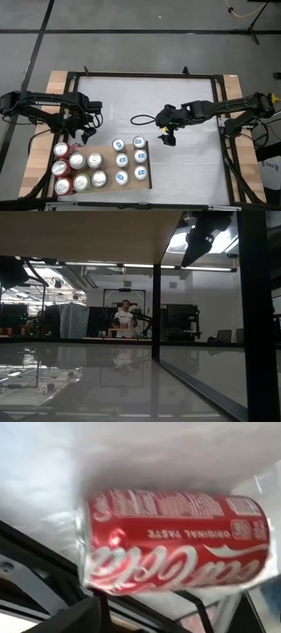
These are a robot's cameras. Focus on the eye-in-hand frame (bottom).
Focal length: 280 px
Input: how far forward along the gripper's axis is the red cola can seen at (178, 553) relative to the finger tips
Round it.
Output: Still 6 centimeters.
